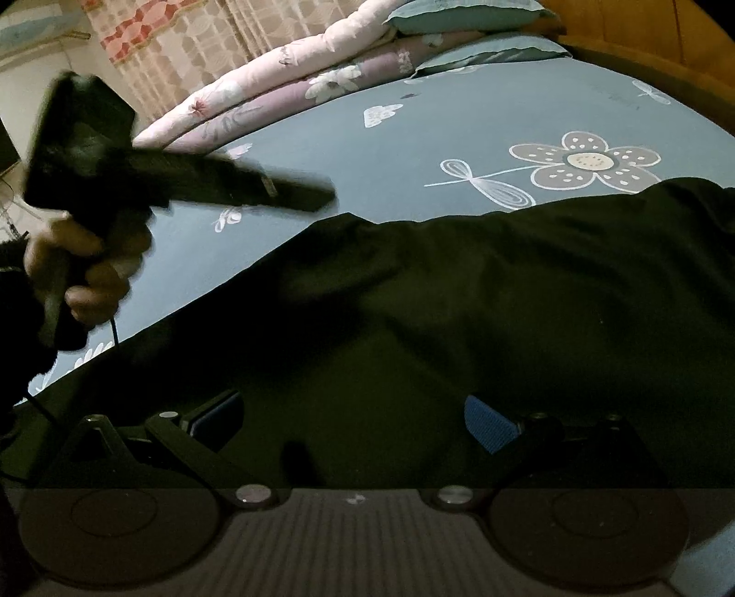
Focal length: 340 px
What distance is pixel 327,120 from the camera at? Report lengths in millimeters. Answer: Approx. 609 millimeters
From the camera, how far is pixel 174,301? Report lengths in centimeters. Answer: Approx. 32.2 centimeters
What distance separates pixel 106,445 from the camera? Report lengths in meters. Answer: Approx. 0.065 meters
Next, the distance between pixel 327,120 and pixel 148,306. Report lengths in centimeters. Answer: Approx. 50.0 centimeters
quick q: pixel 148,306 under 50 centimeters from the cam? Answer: Yes
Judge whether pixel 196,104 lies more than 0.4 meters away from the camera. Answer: Yes
